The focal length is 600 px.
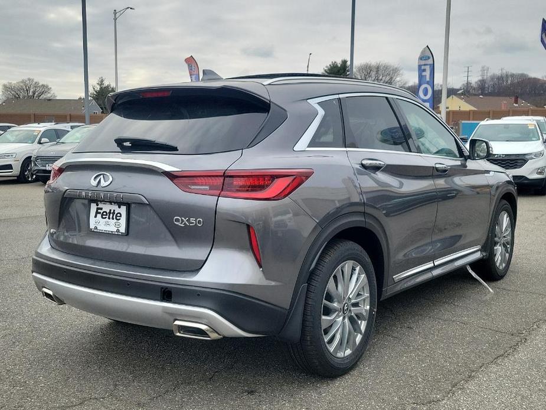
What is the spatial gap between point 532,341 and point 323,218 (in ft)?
6.37

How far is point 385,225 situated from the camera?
378 centimetres

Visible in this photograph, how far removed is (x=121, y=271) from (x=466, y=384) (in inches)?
80.0

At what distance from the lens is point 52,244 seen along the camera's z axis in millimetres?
3570

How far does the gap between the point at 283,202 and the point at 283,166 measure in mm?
204

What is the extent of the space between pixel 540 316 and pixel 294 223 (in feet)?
8.76

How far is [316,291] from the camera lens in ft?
10.5

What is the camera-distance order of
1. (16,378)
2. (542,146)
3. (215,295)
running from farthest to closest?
(542,146)
(16,378)
(215,295)

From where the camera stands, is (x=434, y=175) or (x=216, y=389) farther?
(x=434, y=175)

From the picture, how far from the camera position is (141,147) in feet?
10.8

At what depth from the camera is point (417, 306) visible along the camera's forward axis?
4938 mm

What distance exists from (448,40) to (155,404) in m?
22.8

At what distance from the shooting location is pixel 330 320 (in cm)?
336

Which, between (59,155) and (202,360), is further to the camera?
(59,155)

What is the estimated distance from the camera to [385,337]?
4.17 metres

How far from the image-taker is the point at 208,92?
3.35m

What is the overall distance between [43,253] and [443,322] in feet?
9.51

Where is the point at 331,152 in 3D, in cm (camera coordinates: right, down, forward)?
(34, -31, 346)

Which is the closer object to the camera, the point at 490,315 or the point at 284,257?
the point at 284,257

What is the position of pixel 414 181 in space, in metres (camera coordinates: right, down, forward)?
(0.97, -0.16, 4.10)

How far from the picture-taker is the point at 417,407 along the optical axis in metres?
3.12

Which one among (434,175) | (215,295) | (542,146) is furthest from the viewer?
(542,146)

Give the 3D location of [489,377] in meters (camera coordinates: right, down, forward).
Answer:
(1.27, 1.01, 3.48)
